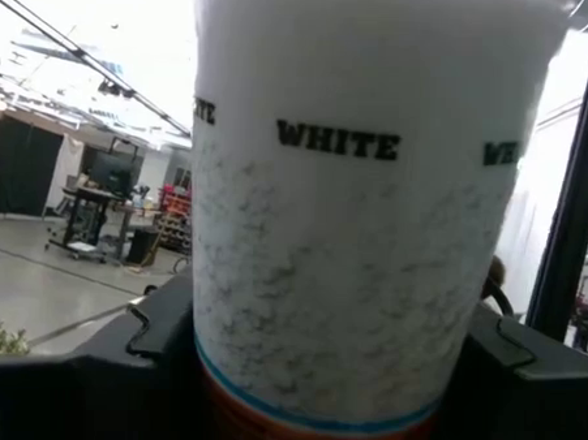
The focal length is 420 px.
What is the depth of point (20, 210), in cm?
501.1
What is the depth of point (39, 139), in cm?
511.7
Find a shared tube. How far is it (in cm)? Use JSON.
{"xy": [352, 207], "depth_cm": 5.3}
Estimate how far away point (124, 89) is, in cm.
494.5
